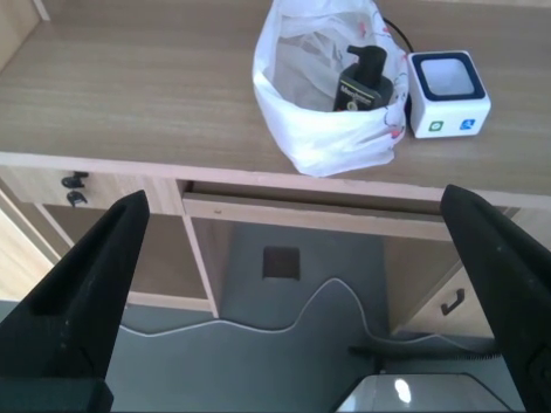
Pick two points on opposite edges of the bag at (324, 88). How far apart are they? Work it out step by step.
Real size: about 18.7 cm
Opposite edges: (254, 88), (407, 88)
Size in the image = 407 - 254 = 153 px
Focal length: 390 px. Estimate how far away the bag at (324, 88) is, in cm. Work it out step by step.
Distance from the camera = focal length * real size / size in the image = 390 * 18.7 / 153 = 47.7 cm
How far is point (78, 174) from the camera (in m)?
0.553
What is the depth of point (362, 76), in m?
0.450
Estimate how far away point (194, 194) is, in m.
0.597
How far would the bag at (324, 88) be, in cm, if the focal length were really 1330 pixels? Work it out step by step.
Distance from the camera = focal length * real size / size in the image = 1330 * 18.7 / 153 = 162.6 cm
